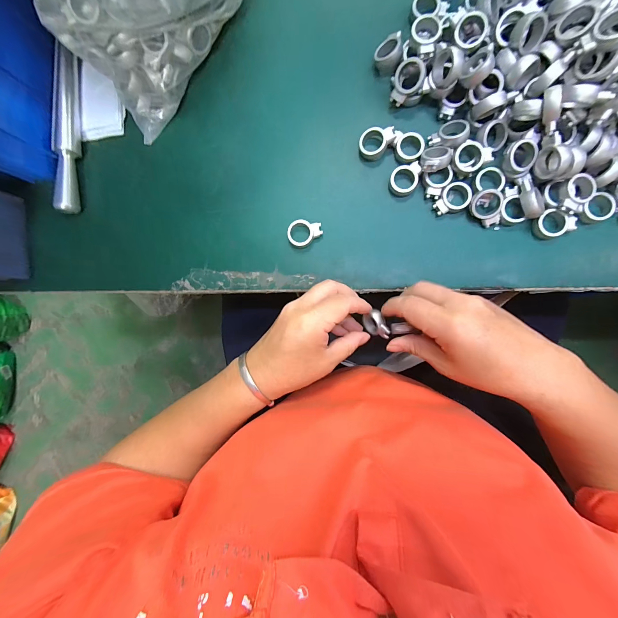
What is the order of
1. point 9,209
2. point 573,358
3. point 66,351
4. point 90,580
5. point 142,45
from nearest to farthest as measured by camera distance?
1. point 90,580
2. point 573,358
3. point 142,45
4. point 9,209
5. point 66,351

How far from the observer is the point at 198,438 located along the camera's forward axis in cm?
23.9

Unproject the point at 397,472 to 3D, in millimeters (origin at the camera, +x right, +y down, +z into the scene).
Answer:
(58, 107, 181)

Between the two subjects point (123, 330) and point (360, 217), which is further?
point (123, 330)

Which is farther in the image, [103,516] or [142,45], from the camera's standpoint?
[142,45]

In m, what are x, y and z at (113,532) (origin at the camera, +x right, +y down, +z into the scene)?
(-0.118, 0.134, 0.166)

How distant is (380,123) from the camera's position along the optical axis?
0.276 meters

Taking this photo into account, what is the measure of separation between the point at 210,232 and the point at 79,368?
1.242m

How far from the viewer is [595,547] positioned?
0.133 metres

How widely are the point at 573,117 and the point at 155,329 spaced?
1.194m

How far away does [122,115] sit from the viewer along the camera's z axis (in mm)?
291

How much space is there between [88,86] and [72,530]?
1.330 feet

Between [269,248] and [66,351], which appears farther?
[66,351]

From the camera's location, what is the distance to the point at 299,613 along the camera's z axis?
11.2 centimetres

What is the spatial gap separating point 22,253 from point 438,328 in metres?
0.435

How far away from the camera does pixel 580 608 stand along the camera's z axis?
116 mm

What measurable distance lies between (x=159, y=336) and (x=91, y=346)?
12.84 inches

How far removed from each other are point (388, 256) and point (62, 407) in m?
1.503

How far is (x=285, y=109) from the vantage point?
0.279 m

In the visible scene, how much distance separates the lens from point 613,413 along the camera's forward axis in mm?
195

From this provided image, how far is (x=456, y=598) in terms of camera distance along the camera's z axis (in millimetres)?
108

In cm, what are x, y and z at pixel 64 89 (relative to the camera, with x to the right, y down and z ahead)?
(-25.1, -22.6, 28.3)

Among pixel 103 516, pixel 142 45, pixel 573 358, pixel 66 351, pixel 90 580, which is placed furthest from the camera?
pixel 66 351
